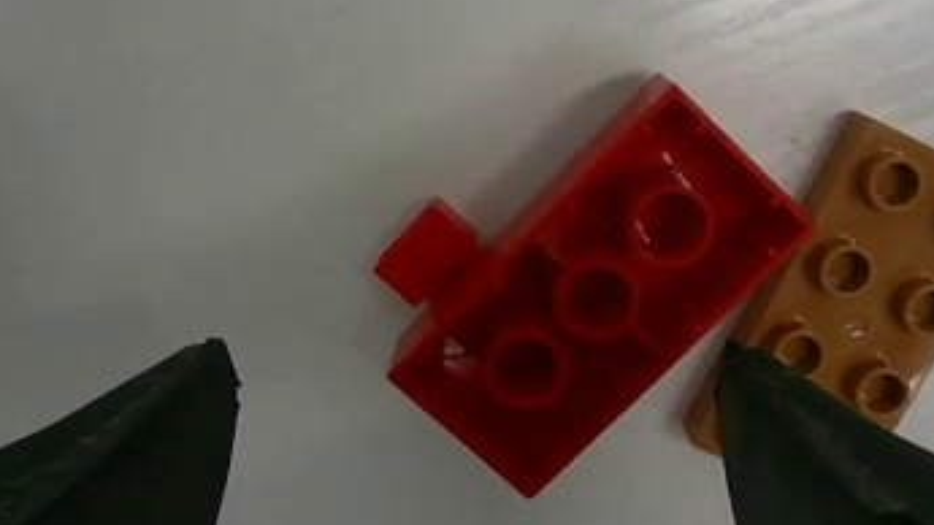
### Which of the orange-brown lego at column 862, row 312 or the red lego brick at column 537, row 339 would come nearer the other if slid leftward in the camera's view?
the orange-brown lego

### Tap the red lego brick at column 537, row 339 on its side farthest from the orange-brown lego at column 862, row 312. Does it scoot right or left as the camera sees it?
right

